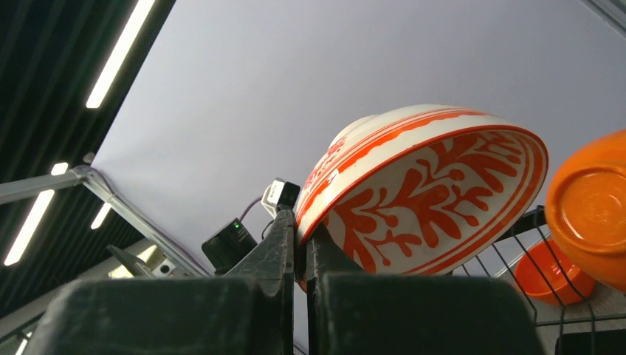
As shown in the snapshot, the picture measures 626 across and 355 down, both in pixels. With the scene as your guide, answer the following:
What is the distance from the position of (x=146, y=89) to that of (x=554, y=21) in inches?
35.01

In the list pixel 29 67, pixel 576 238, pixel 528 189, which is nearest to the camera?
pixel 528 189

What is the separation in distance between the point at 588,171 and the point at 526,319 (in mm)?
225

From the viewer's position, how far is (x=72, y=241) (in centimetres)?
358.7

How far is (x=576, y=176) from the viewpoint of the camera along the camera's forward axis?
203mm

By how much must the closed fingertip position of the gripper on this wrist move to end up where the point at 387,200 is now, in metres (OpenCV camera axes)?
(0.047, -0.008, 0.029)

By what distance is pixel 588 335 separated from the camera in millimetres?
361

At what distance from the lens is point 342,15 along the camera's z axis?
659 millimetres

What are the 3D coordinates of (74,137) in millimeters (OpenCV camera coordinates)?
(-1778, -337, 2398)

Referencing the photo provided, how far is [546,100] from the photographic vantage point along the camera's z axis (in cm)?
62.9

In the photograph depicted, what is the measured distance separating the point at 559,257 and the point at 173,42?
2.879 feet

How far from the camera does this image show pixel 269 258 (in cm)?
8.9

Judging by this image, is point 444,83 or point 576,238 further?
point 444,83

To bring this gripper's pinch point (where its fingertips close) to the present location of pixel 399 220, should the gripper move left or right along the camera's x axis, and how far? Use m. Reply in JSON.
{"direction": "right", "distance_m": 0.055}

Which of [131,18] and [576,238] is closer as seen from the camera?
[576,238]

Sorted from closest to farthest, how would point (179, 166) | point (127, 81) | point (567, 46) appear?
point (567, 46), point (179, 166), point (127, 81)

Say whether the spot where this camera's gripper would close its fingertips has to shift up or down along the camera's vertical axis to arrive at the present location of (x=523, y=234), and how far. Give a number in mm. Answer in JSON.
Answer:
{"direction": "down", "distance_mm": 95}

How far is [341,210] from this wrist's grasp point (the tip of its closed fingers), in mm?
27

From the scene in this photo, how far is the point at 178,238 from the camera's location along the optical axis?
886 millimetres

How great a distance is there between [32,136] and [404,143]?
2766mm

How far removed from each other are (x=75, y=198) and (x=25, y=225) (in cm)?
45.4

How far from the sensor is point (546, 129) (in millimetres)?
642

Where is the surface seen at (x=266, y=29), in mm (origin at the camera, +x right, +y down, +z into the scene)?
(-92, -332, 694)

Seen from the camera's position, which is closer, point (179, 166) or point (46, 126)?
point (179, 166)

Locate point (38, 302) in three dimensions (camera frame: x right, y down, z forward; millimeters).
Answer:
(-3138, 1396, 3665)

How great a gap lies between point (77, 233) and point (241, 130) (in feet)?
12.43

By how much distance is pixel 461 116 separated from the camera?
0.11 metres
